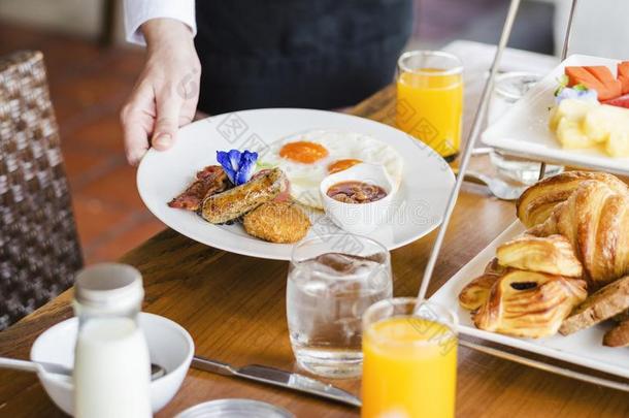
In terms of distance to the camera, which is greater: the white plate at column 258, row 136 or the water glass at column 334, row 300? -> The white plate
distance from pixel column 291, row 221 to the white plate at column 258, row 136? Use cm. -> Approx. 23.5 centimetres
What is the distance between the camera and the fried egg at column 326, row 159? Use cm. -> Approx. 144.0 centimetres
Camera-to-pixel column 291, row 221 range? Use cm. -> Approx. 125.7 centimetres
I want to know how far the metal knife at column 276, row 379 is from the camera. Use cm. -> Approx. 111.5 centimetres
What's the distance to the white bowl at column 159, row 348 from the camera position? Use cm. -> Approx. 109.1 centimetres
